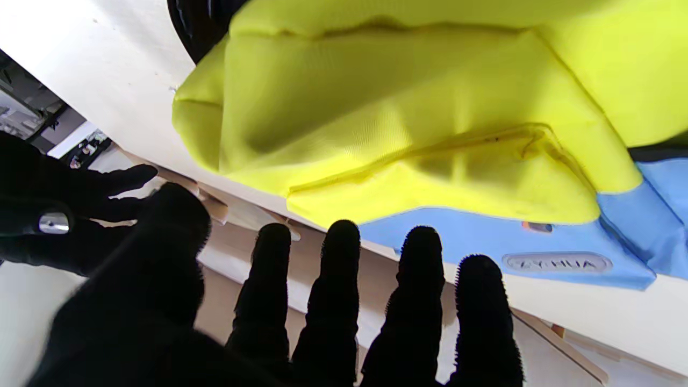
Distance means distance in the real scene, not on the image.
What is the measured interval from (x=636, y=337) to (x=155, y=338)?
1.851 ft

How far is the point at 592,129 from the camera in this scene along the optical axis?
0.113 meters

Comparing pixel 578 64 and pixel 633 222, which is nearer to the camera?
pixel 578 64

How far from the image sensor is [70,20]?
0.399 meters

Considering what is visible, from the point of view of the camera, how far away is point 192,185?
33.50 inches

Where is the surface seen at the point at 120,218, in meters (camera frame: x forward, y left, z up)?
(0.248, 0.177, -0.016)

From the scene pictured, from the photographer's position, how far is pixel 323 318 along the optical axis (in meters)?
0.113

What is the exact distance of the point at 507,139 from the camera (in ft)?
0.421

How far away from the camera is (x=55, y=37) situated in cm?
47.4

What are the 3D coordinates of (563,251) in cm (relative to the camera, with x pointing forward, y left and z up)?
(18.7, -15.0, -3.3)

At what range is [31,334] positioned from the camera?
2.372 ft

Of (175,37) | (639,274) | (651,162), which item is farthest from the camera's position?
(175,37)

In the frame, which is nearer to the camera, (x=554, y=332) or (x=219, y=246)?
(x=554, y=332)

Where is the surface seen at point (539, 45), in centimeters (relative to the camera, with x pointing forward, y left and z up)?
(10.1, -7.3, 5.3)

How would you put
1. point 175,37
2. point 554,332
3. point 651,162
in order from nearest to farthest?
point 651,162 < point 175,37 < point 554,332

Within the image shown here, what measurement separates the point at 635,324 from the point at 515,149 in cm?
41.0

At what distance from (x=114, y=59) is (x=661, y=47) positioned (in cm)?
57.7

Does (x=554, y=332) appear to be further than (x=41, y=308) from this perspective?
No

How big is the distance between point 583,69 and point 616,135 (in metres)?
0.034

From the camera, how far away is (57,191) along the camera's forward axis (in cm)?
23.0

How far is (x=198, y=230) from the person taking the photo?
0.076 meters

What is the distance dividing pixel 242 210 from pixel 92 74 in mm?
413

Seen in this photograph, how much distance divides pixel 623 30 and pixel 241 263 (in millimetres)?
736
